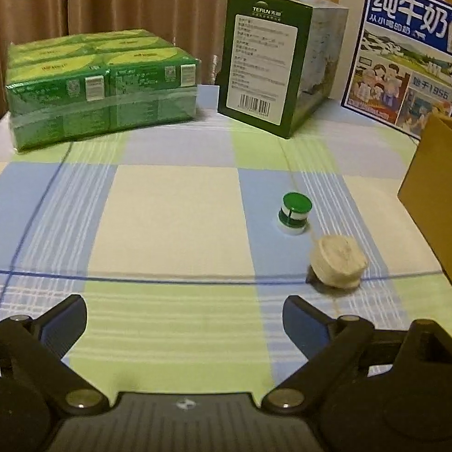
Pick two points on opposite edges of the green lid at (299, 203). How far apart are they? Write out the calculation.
Real size ≈ 3.0 cm
Edges: (283, 197), (311, 208)
Size in pixels = √((311 − 283)² + (208 − 197)²) = 30 px
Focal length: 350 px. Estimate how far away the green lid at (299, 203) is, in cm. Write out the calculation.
Distance from the camera = focal length × real size / size in pixels = 350 × 3.0 / 30 = 35.0 cm
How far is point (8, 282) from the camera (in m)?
0.272
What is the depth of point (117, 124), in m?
0.457
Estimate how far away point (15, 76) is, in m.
0.381
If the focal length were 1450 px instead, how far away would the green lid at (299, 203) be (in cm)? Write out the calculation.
Distance from the camera = focal length × real size / size in pixels = 1450 × 3.0 / 30 = 145.0 cm
